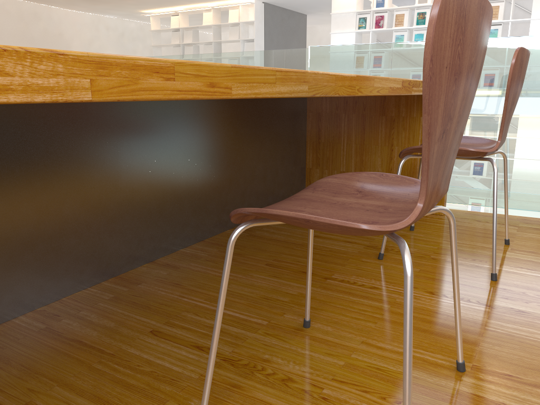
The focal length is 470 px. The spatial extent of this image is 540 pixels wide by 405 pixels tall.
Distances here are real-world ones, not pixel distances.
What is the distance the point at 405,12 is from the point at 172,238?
7.40m

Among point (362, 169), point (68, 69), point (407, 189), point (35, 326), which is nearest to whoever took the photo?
point (68, 69)

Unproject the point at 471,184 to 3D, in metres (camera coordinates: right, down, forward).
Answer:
(0.96, -0.08, 2.24)

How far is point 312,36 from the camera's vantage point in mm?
13061

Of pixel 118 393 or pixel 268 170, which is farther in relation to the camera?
pixel 268 170

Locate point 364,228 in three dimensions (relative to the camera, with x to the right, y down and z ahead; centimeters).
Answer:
(13, 3, 62)

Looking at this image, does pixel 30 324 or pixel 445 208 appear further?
pixel 30 324

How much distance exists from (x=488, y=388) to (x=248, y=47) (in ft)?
30.7

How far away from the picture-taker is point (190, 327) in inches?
45.5

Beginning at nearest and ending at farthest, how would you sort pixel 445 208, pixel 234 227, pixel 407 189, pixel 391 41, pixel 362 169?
pixel 445 208 < pixel 407 189 < pixel 234 227 < pixel 362 169 < pixel 391 41

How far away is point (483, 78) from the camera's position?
2.12 m

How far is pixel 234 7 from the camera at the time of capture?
9.53 metres

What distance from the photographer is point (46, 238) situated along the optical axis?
125cm

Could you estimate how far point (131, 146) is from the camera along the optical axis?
1.47 metres

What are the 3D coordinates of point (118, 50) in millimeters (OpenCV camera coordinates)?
(-3757, -3757, 11590)

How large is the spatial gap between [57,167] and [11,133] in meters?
0.15

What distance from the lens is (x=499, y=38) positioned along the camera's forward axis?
2.06m

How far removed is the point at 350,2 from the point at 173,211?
763cm

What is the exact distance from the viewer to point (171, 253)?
1685mm

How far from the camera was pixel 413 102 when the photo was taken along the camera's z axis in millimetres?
2166

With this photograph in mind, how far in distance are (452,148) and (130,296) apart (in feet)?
3.22

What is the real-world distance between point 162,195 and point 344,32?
24.9 feet

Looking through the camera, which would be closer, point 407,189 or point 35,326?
point 407,189
